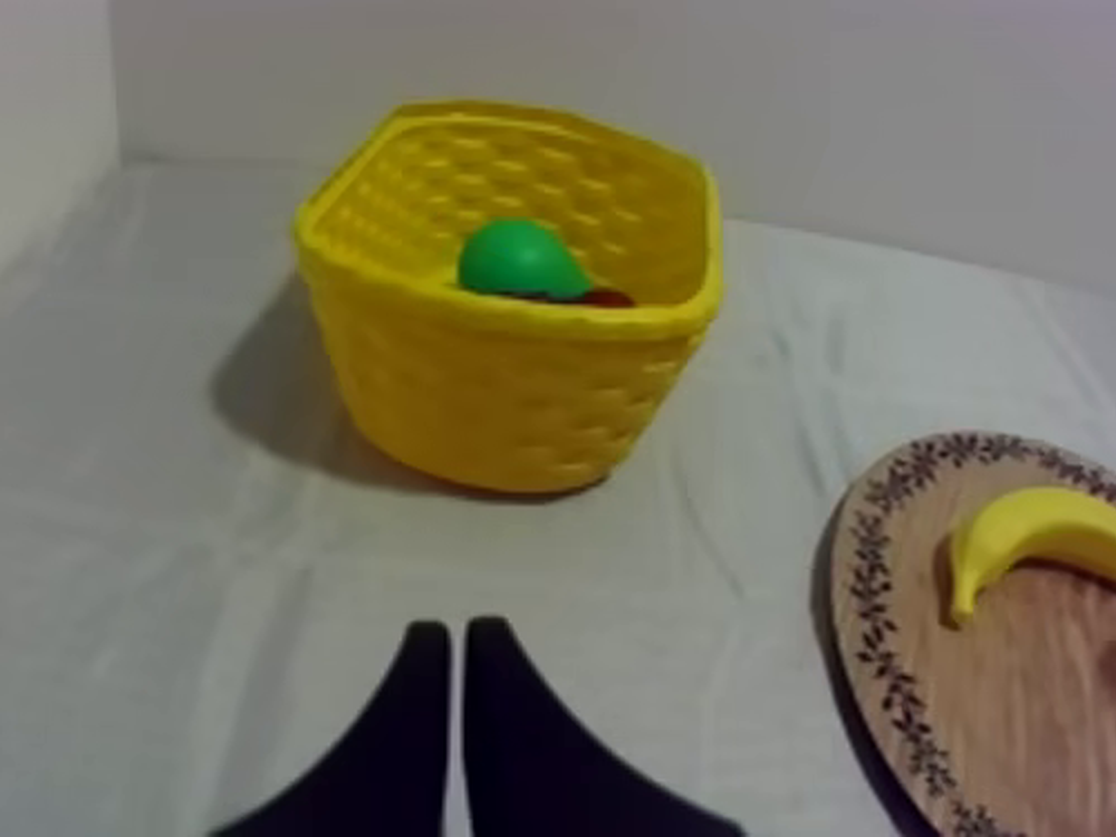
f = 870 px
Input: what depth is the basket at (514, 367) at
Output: 329 mm or so.
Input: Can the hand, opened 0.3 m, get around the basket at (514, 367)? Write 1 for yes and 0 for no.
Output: 1
